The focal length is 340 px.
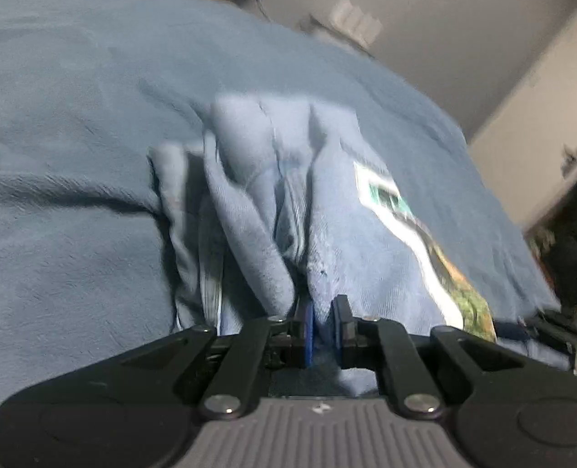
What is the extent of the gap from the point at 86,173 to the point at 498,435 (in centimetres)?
30.8

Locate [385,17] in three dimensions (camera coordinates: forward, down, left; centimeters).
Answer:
(153.4, -120.3, -51.0)

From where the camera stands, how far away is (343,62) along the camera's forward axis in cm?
91.6

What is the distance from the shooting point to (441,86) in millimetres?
1911

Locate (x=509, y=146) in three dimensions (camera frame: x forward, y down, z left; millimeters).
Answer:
(1942, -617, -1537)

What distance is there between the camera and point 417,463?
44 millimetres

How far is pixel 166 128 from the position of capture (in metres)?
0.342

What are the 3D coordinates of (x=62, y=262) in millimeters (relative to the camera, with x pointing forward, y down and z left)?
(204, 21, 164)

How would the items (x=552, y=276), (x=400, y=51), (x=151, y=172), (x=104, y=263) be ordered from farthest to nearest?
(x=400, y=51), (x=552, y=276), (x=151, y=172), (x=104, y=263)

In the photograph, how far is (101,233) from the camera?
238mm

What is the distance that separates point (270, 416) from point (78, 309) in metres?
0.191

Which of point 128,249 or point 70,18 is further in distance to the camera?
point 70,18

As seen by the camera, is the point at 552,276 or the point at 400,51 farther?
the point at 400,51

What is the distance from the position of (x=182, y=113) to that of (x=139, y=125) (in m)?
0.067

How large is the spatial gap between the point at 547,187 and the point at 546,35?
1215 millimetres

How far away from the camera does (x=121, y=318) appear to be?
0.207 meters

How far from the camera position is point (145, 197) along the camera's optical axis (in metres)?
0.270

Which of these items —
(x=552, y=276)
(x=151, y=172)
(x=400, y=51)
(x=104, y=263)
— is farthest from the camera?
(x=400, y=51)

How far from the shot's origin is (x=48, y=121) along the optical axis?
0.249 metres

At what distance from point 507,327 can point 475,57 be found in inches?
87.48

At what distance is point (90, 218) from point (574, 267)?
180.2cm

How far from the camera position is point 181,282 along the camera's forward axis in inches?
9.49

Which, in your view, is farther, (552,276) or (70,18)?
(552,276)
